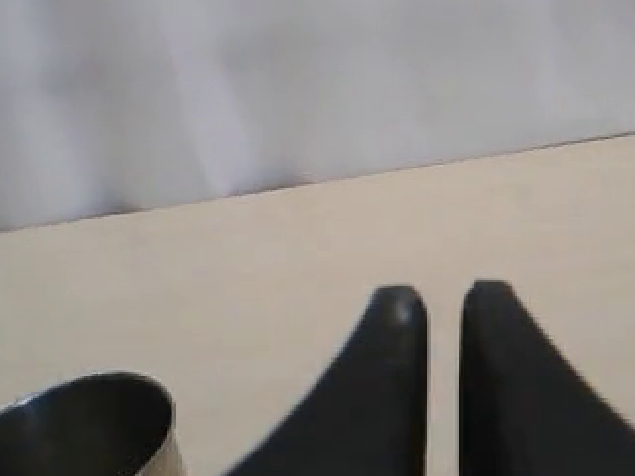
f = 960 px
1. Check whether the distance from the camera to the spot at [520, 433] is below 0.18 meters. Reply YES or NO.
YES
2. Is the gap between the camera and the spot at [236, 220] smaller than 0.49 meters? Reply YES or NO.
NO
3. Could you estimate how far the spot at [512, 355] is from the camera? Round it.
Around 0.09 meters
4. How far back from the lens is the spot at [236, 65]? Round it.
Around 0.68 meters
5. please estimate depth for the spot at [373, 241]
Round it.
Around 0.63 meters
